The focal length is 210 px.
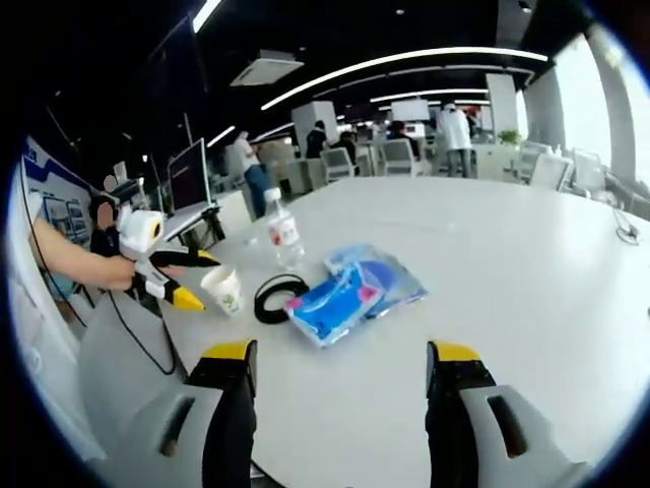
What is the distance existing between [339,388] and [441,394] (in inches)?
7.44

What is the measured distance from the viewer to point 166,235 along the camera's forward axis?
510mm

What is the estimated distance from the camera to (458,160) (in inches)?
93.50

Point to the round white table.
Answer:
(528,305)

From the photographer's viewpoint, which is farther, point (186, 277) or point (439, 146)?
point (439, 146)

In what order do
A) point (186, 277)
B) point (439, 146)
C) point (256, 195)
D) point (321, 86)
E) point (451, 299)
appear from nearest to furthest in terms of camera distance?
point (451, 299)
point (186, 277)
point (439, 146)
point (256, 195)
point (321, 86)

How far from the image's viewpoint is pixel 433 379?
7.5 centimetres

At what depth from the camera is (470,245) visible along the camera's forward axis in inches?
16.10

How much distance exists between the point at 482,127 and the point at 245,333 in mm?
6255

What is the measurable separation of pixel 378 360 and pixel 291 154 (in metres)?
5.478

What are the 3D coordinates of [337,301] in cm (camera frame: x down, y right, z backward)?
(7.7, 0.0, -30.3)

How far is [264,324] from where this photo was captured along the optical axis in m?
0.331

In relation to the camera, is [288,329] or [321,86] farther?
[321,86]

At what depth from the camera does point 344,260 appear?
17.34 inches

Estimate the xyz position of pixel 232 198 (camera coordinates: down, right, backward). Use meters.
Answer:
(-0.525, -1.119, -2.046)

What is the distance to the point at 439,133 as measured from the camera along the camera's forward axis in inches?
90.21

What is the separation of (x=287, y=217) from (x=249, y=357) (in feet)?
1.202

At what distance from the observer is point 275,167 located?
15.890 ft
